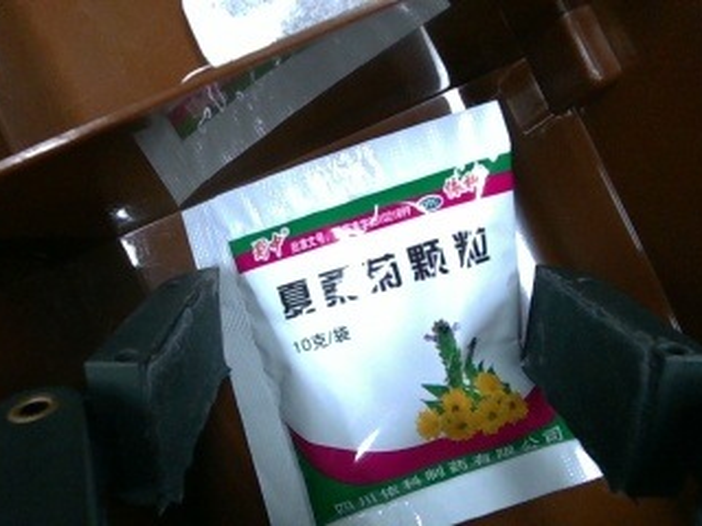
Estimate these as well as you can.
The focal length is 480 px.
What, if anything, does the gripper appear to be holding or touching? The gripper's dark fingers are on either side of a white printed sachet and appear to be at or against its edges, although a firm grip is not evident.
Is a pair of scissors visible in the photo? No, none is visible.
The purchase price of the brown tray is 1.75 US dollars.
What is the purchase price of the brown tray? The purchase price of the brown tray is 1.75 US dollars.
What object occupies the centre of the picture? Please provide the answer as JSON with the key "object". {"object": "sachet"}
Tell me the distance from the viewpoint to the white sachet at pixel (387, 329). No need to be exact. 89 millimetres
